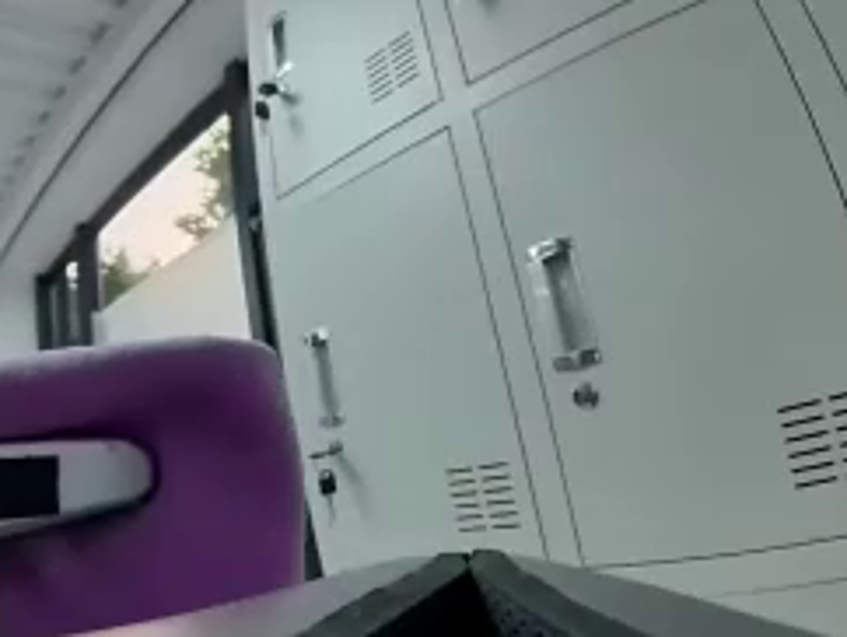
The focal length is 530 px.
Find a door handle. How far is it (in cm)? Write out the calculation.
Pixel: (558, 281)
Endpoints: (546, 240), (579, 368)
Size in the image = sqrt((579 - 546)^2 + (368 - 240)^2) = 132 px
Real size ≈ 10.9 cm
Distance = focal length * real size / size in the image = 530 * 10.9 / 132 = 43.8 cm
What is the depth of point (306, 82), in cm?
61.7
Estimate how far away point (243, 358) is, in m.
0.193
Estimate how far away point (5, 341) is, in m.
2.990
